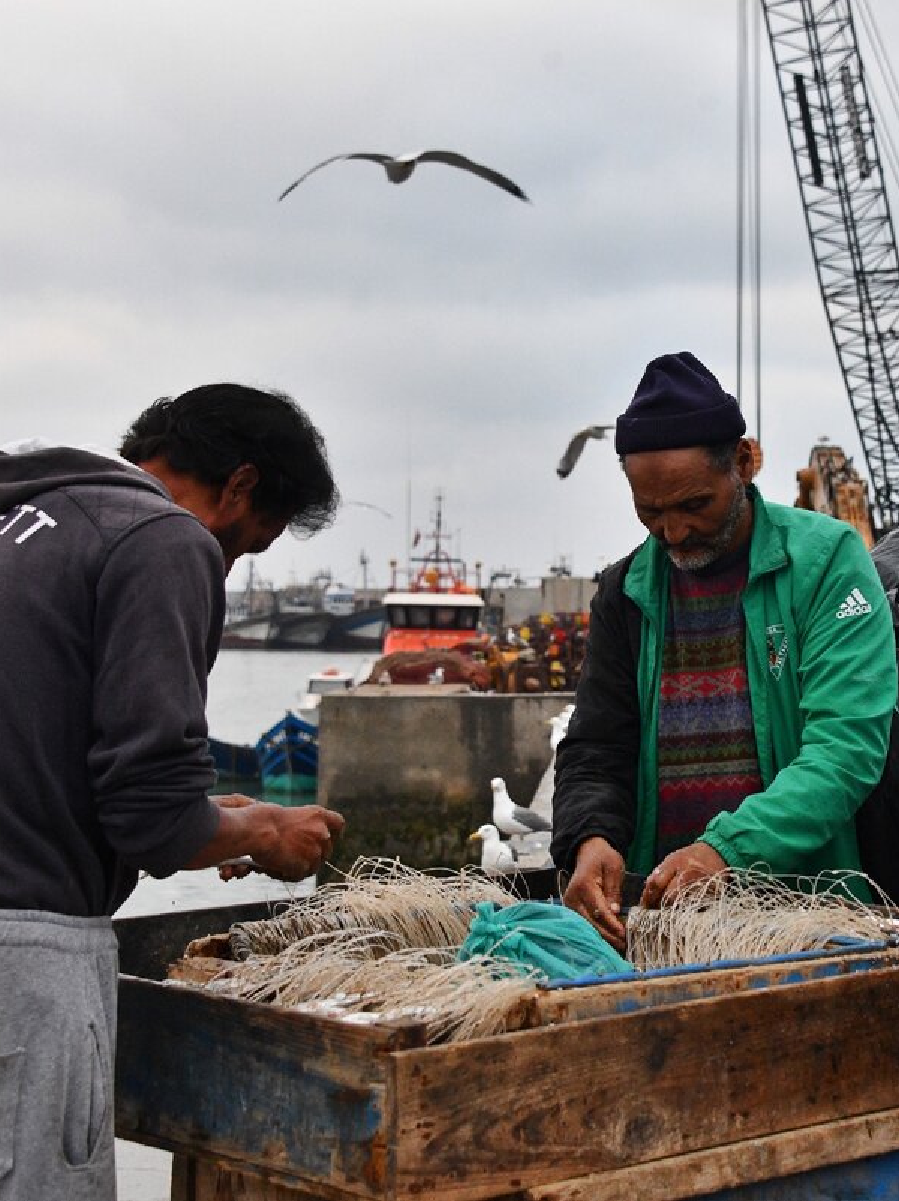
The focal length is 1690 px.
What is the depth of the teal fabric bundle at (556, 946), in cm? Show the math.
Opposite edges: (469, 927), (631, 965)
Physical size ≈ 25.8 cm
Size in the image = √((631 − 469)² + (965 − 927)²) = 166 px
Distance = focal length × physical size / size in the image = 1690 × 25.8 / 166 = 262.7 cm
